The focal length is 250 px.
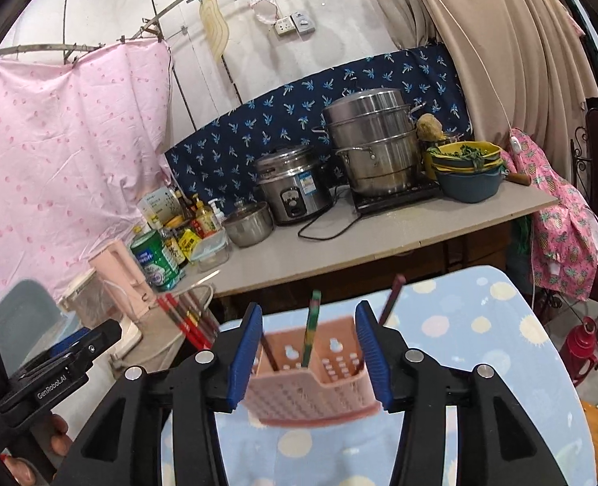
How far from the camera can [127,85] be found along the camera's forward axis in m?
0.757

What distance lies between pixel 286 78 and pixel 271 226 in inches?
28.08

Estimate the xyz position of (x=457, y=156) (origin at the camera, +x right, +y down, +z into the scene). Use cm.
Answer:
(42.3, -23.4, 54.0)

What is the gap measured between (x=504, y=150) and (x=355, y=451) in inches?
45.64

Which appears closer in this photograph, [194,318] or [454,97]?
[194,318]

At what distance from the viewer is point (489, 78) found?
602 mm

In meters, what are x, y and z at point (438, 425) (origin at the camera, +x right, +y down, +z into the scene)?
(0.035, 0.046, 0.042)

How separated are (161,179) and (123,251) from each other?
2.172 feet

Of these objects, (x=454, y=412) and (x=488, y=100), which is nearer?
(x=454, y=412)

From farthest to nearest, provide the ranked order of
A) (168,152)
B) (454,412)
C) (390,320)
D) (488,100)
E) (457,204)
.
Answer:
(168,152)
(488,100)
(457,204)
(390,320)
(454,412)

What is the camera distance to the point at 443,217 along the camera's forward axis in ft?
1.916

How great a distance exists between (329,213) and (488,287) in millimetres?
617

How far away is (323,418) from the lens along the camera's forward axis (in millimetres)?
271

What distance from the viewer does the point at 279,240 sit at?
0.834 metres

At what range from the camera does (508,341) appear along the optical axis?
249mm

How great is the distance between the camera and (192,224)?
101.1cm

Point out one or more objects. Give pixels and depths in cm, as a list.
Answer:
- green chopstick (312,325): 19.4 cm

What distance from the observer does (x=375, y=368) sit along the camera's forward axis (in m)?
0.078
